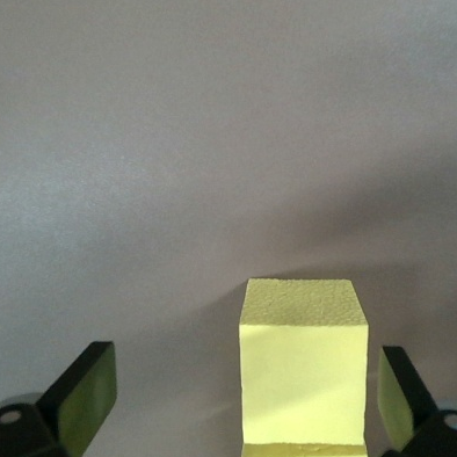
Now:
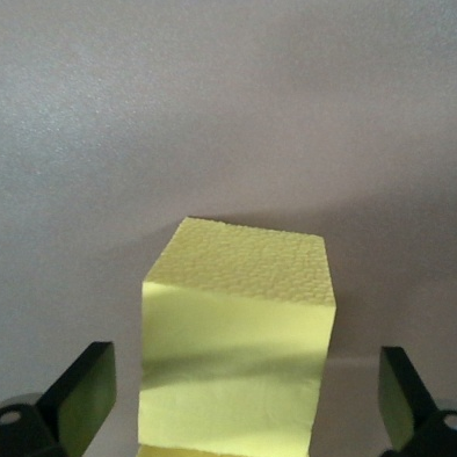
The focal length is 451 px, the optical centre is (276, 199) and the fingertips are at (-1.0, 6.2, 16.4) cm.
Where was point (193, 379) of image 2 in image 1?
[277, 390]
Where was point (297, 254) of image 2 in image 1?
[335, 294]
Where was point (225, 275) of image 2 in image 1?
[290, 314]
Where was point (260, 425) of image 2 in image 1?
[327, 418]
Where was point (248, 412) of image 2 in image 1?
[317, 409]
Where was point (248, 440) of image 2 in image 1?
[320, 430]
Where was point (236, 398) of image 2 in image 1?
[307, 400]
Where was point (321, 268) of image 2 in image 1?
[354, 301]
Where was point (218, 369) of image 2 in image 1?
[293, 380]
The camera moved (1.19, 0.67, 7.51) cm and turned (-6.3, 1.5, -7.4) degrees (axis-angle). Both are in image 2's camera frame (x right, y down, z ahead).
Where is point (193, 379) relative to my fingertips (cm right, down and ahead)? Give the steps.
Match in image 1: (277, 390)
Lens distortion: small
With the camera's turn undone = (277, 390) rotated by (6.3, -1.5, 7.4) degrees = (245, 332)
Parallax in x = 245 − 193 = 52 px
Pixels from centre = 245 − 276 = -31 px
Depth = (focal length × move right − pixels from centre × move ahead) / parallax = (451 × 1.19 − (-31) × 7.51) / 52 = (536.69 − (-232.81)) / 52 = 769.5 / 52 = 14.8 cm
Right of the camera = (x − centre x) × depth / focal length = (193 − 276) × 14.8 / 451 = -2.7 cm
Down from the camera = (y − centre y) × depth / focal length = (379 − 199) × 14.8 / 451 = 5.9 cm
From the fingertips = (right, down, depth) − fingertips = (-2.7, 5.9, 14.8) − (-1.0, 6.2, 16.4) = (-1.7, -0.3, -1.6) cm
Between the fingers? yes
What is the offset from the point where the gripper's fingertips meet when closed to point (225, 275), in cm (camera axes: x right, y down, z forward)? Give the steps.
Match in image 1: (290, 314)
Lens distortion: small
With the camera's turn undone = (290, 314) rotated by (6.3, -1.5, 7.4) degrees = (267, 263)
Parallax in x = 267 − 225 = 42 px
Pixels from centre = 267 − 276 = -9 px
Depth = (focal length × move right − pixels from centre × move ahead) / parallax = (451 × 1.19 − (-9) × 7.51) / 42 = (536.69 − (-67.59)) / 42 = 604.28 / 42 = 14.4 cm
Right of the camera = (x − centre x) × depth / focal length = (225 − 276) × 14.4 / 451 = -1.6 cm
Down from the camera = (y − centre y) × depth / focal length = (275 − 199) × 14.4 / 451 = 2.4 cm
From the fingertips = (right, down, depth) − fingertips = (-1.6, 2.4, 14.4) − (-1.0, 6.2, 16.4) = (-0.6, -3.8, -2.0) cm
Between the fingers? no
